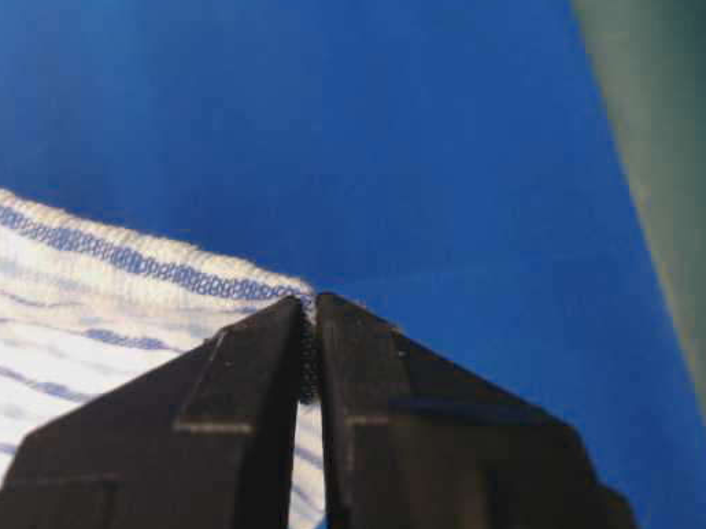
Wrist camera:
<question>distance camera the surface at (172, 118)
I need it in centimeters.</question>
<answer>~39.1 cm.</answer>
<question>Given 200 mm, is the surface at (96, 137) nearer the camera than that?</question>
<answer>No.</answer>
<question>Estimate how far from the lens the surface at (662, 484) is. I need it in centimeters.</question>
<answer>~38.8 cm.</answer>
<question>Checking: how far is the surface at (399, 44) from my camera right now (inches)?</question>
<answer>~17.1 in.</answer>
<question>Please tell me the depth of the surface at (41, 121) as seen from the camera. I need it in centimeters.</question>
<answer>~37.5 cm.</answer>
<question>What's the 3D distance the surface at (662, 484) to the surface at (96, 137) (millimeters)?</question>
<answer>~286 mm.</answer>
